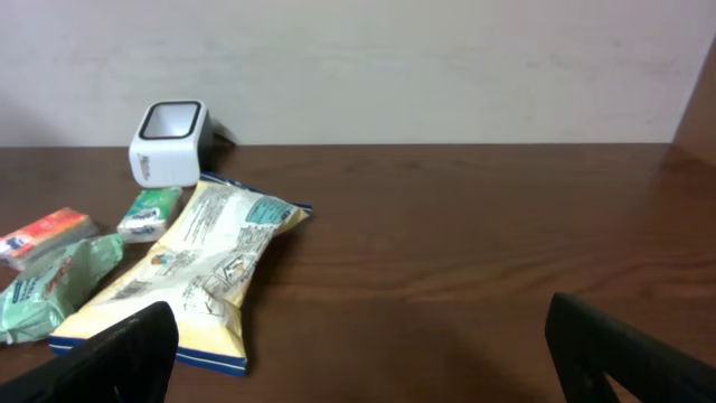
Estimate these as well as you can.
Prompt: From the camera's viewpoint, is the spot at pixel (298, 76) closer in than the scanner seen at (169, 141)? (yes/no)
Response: No

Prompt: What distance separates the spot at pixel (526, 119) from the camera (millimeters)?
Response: Maybe 591 millimeters.

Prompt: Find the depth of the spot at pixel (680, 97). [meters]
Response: The spot at pixel (680, 97) sits about 0.57 meters away.

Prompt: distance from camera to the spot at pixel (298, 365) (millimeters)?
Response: Depth: 266 millimeters.

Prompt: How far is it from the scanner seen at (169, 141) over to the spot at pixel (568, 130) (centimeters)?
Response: About 61 centimeters.

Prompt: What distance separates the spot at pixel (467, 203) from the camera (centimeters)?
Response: That's 45 centimeters.

